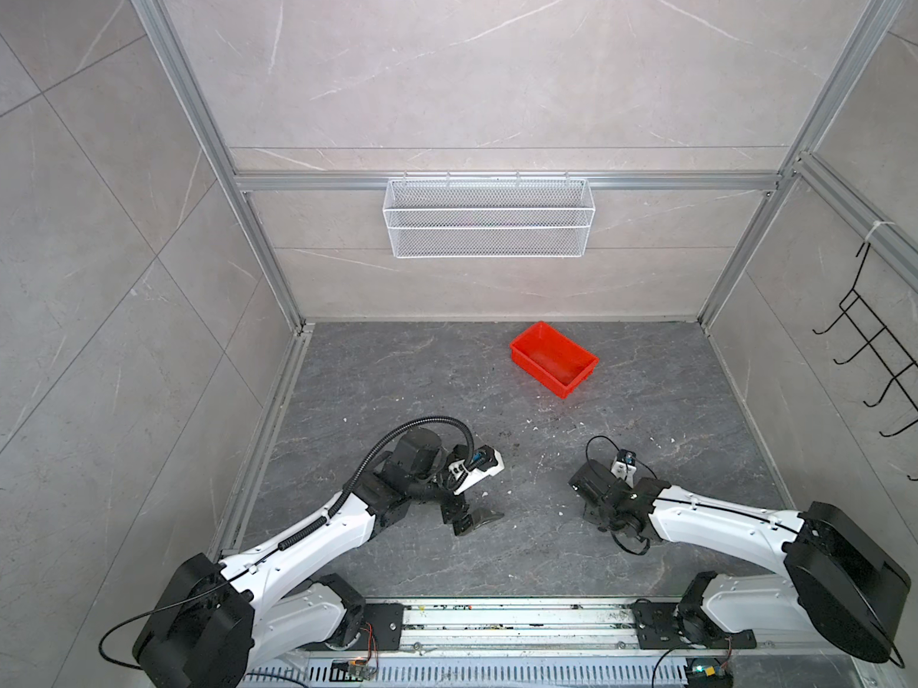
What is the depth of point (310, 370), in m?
1.128
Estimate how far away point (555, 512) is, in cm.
88.4
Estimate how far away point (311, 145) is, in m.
0.897
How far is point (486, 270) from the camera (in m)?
1.151
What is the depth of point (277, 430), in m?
1.019
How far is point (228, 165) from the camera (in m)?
0.900
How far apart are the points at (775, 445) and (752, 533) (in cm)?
65.0
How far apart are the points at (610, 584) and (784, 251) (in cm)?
81.6
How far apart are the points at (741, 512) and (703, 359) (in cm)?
72.3
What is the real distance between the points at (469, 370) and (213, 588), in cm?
74.9
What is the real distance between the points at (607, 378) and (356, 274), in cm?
71.6
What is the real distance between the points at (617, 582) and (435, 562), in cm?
34.3
